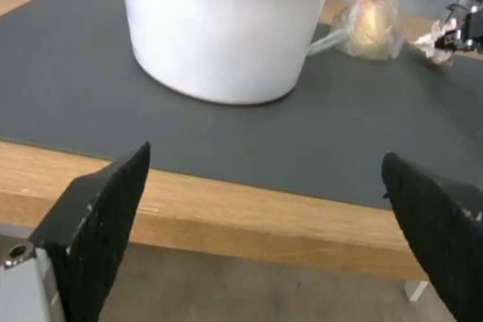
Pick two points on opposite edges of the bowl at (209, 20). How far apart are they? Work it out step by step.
True size ≈ 18.5 cm
Opposite edges: (127, 20), (317, 20)
Size in the image = 317 - 127 = 190 px
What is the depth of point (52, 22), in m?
0.351
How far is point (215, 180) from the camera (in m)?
0.225
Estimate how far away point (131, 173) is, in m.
0.109
